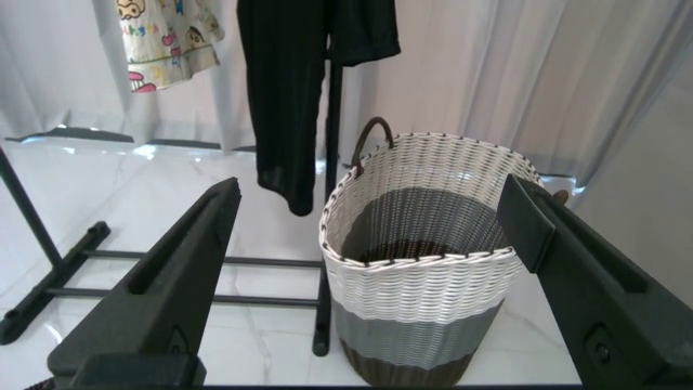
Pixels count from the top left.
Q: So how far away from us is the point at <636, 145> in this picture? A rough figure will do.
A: I'd say 44 inches.
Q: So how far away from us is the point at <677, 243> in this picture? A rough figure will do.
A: I'd say 37 inches.
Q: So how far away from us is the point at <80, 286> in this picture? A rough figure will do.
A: I'd say 36 inches.
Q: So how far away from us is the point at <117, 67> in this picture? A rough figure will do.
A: I'd say 55 inches.
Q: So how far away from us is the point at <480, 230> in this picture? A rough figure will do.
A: I'd say 35 inches.
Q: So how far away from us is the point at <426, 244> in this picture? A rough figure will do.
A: I'd say 37 inches.
